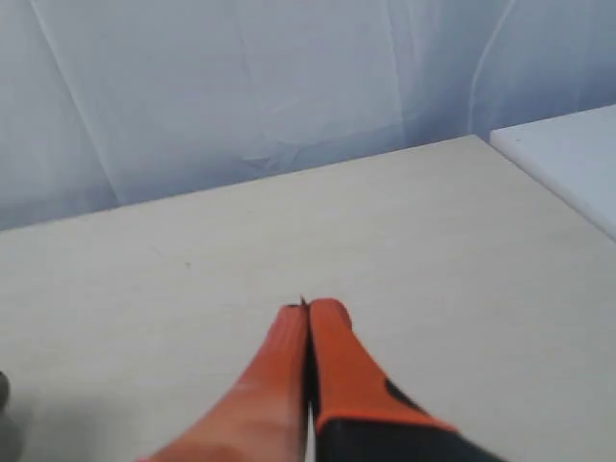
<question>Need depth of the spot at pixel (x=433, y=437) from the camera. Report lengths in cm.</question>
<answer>6.4 cm</answer>
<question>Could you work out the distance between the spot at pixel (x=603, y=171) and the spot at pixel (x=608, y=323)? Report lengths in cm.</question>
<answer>25.2 cm</answer>
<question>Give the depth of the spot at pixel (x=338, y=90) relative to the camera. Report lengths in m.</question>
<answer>0.721 m</answer>
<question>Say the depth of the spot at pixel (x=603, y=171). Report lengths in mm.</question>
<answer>586 mm</answer>
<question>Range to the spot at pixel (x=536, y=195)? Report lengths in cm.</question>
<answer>58.1 cm</answer>
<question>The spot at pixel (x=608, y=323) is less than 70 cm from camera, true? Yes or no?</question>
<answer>yes</answer>
